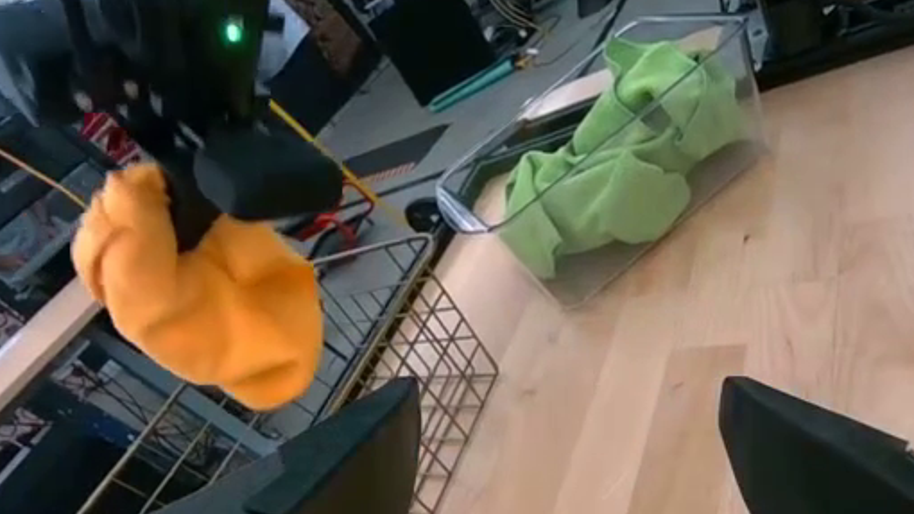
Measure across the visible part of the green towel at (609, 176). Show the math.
True size ≈ 19.1 cm
Endpoints: (536, 273), (696, 61)
Size in pixels = √((696 - 536)² + (273 - 61)²) = 266 px
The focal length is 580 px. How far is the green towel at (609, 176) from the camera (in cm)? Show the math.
Depth = focal length · true size / size in pixels = 580 · 19.1 / 266 = 41.6 cm
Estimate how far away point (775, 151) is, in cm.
45.2
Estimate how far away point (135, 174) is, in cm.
30.7
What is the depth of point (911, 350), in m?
0.286
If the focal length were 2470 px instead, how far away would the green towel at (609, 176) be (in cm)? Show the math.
Depth = focal length · true size / size in pixels = 2470 · 19.1 / 266 = 177.4 cm
